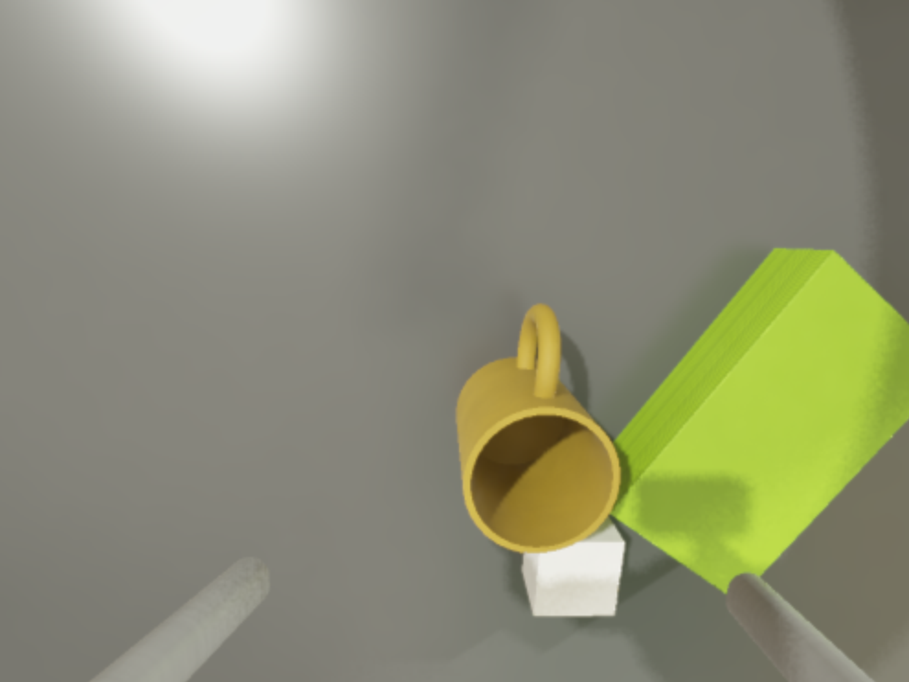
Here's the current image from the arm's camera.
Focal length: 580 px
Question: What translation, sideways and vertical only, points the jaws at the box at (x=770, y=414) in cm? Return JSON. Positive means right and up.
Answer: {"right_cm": 14, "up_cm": 2}

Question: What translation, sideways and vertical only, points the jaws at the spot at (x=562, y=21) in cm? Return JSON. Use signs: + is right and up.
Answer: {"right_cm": 3, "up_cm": 22}

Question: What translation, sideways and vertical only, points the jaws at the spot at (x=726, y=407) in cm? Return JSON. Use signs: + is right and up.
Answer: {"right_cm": 12, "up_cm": 3}

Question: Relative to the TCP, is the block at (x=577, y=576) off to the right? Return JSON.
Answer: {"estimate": true}

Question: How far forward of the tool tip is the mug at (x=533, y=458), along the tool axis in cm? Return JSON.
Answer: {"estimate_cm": 21}

